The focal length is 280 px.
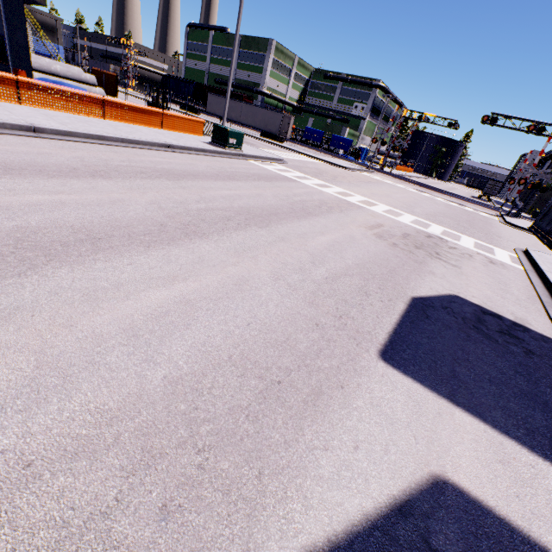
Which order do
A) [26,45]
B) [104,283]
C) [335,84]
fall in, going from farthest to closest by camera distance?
1. [335,84]
2. [26,45]
3. [104,283]

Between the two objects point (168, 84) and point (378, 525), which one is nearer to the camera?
point (378, 525)

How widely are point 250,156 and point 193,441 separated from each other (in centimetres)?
1762

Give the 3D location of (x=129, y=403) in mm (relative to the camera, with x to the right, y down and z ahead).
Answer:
(-1246, 1084, 2352)

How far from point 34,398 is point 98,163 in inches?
318

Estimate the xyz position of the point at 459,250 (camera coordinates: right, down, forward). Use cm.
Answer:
(702, -97, 1057)

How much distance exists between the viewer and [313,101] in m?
64.8

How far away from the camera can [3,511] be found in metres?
1.62

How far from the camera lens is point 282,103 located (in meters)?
58.9

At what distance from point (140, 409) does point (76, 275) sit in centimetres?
223

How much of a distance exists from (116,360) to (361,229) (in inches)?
333

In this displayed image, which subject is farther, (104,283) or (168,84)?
(168,84)

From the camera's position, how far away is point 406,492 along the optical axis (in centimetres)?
231

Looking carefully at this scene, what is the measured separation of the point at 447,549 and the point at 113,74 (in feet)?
116

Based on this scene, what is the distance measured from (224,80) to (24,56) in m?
49.1

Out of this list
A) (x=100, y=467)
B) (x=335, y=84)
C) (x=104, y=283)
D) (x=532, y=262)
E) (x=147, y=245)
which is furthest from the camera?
(x=335, y=84)

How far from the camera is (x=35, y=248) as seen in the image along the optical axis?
3.86m

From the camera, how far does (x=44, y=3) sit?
16.1 metres

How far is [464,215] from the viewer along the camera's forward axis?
2167 cm

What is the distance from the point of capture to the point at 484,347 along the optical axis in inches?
186

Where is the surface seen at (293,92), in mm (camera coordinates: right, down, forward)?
(3928, -40715, 61312)

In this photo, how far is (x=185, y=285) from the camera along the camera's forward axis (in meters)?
4.01

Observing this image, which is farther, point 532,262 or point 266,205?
point 532,262
